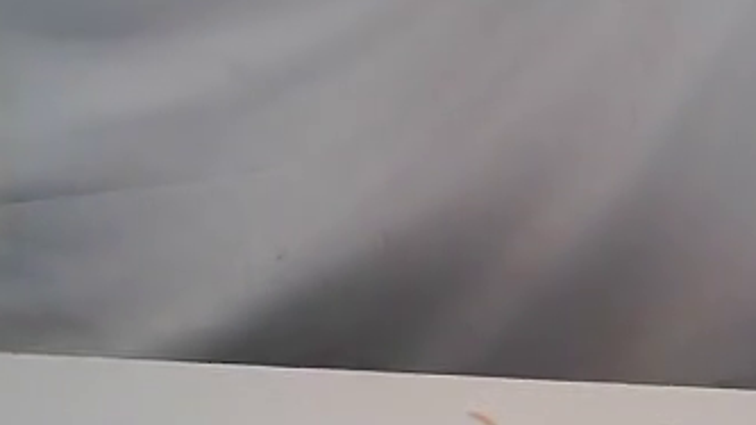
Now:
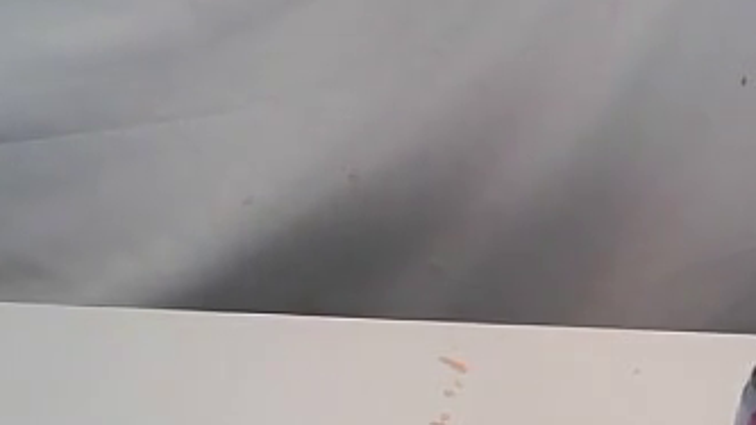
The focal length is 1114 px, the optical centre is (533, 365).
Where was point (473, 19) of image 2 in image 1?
[505, 81]
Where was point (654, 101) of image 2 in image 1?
[684, 161]
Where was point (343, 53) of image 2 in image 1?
[378, 114]
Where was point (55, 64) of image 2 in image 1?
[98, 124]
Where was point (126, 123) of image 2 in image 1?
[165, 181]
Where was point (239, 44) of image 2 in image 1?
[277, 105]
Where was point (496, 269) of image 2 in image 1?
[525, 326]
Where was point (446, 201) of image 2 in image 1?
[476, 258]
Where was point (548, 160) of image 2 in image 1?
[577, 218]
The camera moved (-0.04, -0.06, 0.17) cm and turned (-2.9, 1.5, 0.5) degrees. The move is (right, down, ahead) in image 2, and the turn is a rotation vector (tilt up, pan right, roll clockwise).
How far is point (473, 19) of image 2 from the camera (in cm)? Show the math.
Same point in image 1: (505, 81)
Lens distortion: small
With the camera's turn undone = (505, 81) rotated by (2.9, -1.5, -0.5) degrees = (472, 20)
Parallax in x = 472 - 473 = -1 px, too small to triangulate
Estimated depth ≈ 78.5 cm
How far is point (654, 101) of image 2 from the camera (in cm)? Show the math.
Same point in image 1: (684, 161)
Lens distortion: small
With the camera's turn undone = (684, 161) rotated by (2.9, -1.5, -0.5) degrees = (654, 102)
Parallax in y = 102 - 101 = 1 px, too small to triangulate
Estimated depth ≈ 83.5 cm
